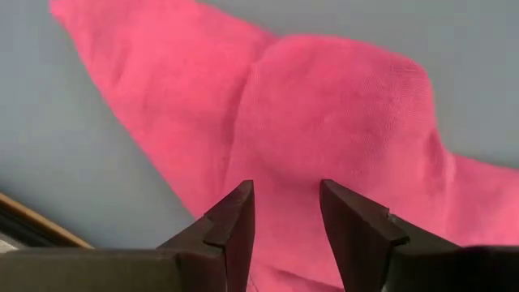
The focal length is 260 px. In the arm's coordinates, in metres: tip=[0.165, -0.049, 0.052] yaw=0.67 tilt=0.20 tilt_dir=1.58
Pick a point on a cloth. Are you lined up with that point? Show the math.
Cloth: at (242, 104)
Spot straight below the gripper: (273, 172)
Gap right in the picture ≈ -0.016 m
Gap up in the picture ≈ 0.036 m
Picture right, in the arm's axes = (cos(yaw), sin(yaw)) = (cos(0.67), sin(0.67)) = (0.784, 0.621)
Picture up, in the arm's axes = (-sin(yaw), cos(yaw)) = (-0.621, 0.784)
Move = gap right × picture right + gap up × picture up = -0.016 × (0.784, 0.621) + 0.036 × (-0.621, 0.784) = (-0.035, 0.018) m
Goal = tip + move = (0.165, -0.049) + (-0.035, 0.018) = (0.130, -0.031) m
Distance to move = √((-0.035)² + 0.018²) = 0.039 m
Lined up (within 0.02 m)? 0.039 ≥ 0.02, so no
